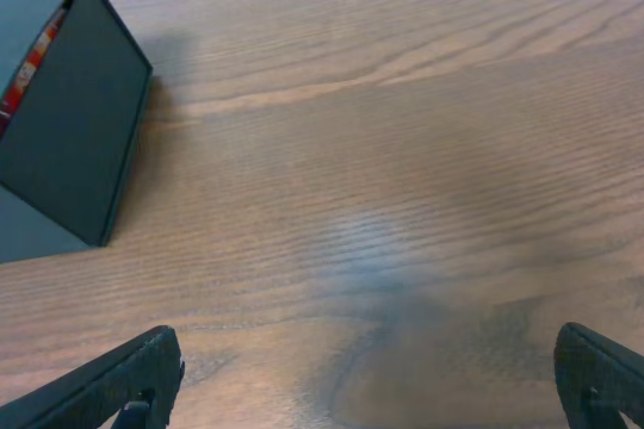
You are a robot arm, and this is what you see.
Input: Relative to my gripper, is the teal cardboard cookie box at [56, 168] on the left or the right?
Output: left
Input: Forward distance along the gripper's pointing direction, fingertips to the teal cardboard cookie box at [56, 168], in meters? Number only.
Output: 0.131
